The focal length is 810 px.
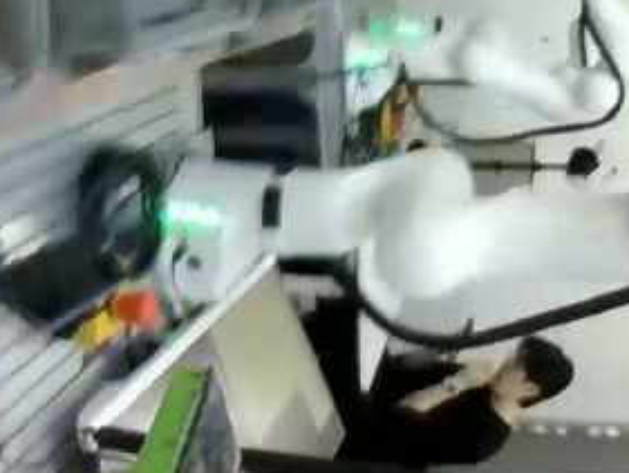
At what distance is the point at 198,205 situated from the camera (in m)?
1.020

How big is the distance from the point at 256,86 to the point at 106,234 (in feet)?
4.447

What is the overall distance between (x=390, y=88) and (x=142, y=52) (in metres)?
1.768

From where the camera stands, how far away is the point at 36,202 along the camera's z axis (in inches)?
30.94

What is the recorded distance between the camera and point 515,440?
428.9 centimetres

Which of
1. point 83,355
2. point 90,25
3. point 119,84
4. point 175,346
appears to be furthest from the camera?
point 175,346

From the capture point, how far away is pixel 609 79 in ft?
6.430

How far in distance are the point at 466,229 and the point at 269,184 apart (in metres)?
0.261

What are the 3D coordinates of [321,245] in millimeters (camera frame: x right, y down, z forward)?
(9, 12, 1019)

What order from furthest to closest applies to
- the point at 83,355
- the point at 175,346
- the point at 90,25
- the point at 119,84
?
1. the point at 175,346
2. the point at 83,355
3. the point at 119,84
4. the point at 90,25

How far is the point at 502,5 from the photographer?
3515 millimetres

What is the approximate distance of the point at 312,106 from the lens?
7.578ft

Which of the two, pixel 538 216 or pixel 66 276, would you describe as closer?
pixel 66 276

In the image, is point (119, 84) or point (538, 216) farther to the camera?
point (538, 216)

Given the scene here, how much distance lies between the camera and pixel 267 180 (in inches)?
40.47

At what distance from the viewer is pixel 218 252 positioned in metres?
1.036

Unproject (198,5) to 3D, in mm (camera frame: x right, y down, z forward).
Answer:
(-105, -207, 706)

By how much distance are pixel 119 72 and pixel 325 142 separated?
1.473 metres

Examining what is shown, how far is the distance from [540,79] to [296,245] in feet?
4.044

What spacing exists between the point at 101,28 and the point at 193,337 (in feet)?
2.133

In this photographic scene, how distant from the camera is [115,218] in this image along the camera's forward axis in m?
0.907

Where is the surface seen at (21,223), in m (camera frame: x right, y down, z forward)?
(-0.288, -0.009, 0.762)

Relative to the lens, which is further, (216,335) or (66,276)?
(216,335)
